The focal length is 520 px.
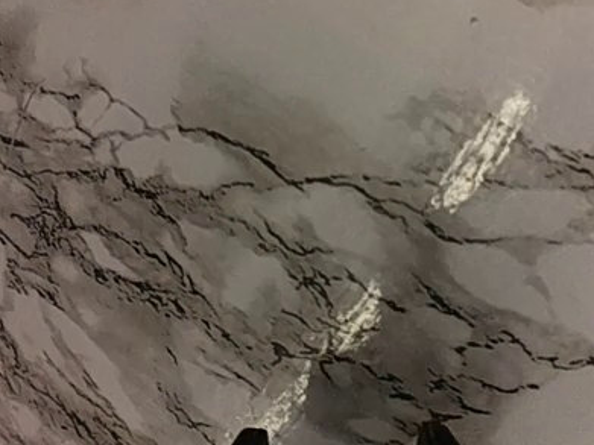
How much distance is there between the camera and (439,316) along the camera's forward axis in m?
0.117

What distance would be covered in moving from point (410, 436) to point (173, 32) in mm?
122

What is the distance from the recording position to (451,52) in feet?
0.390

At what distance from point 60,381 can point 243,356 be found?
6.0 cm

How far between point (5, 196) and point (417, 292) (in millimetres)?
125

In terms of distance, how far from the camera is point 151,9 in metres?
0.139

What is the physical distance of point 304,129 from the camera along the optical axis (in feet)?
0.415

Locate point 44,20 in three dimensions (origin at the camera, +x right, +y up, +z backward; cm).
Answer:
(-8.3, 6.4, -14.8)

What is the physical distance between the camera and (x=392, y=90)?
0.122 metres

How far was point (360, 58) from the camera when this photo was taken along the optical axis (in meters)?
0.124

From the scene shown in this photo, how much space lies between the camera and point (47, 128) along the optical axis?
0.476 feet

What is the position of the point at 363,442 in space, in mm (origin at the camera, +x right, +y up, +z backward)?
(16, -54, -120)

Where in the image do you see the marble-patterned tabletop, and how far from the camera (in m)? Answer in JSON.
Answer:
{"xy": [550, 53], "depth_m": 0.113}

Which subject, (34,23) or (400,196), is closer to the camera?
(400,196)

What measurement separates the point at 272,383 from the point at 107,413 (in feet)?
0.169

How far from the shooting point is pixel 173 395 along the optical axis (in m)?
0.132

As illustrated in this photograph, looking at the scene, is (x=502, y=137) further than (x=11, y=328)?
No
